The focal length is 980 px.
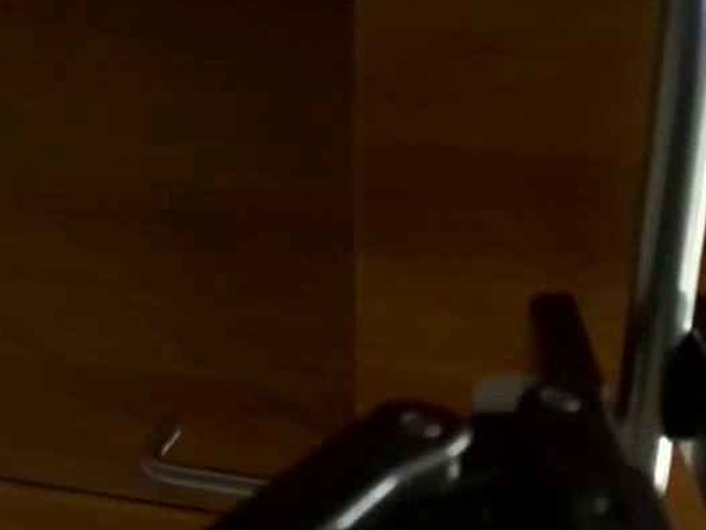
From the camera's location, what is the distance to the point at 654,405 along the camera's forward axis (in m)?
0.166

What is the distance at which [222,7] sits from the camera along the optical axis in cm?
37.2

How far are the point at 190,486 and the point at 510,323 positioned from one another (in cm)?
29.7

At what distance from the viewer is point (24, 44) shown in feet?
1.313

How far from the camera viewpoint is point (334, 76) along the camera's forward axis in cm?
37.1

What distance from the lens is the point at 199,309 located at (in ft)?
1.423

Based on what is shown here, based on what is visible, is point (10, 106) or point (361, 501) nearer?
point (361, 501)

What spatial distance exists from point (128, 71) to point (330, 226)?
0.099m

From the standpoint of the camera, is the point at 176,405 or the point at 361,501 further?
the point at 176,405

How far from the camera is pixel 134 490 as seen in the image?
0.490 meters

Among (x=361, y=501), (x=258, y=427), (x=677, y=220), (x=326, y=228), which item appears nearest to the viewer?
(x=361, y=501)

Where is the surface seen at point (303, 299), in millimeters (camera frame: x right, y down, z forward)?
(-20, 15, 418)

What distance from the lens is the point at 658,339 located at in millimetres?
161

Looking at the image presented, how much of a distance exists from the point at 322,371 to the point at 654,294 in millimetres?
283

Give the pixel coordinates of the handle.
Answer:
(697,102)

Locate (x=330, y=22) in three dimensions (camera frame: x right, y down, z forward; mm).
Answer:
(-8, -89, 362)

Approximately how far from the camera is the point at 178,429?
1.522 feet
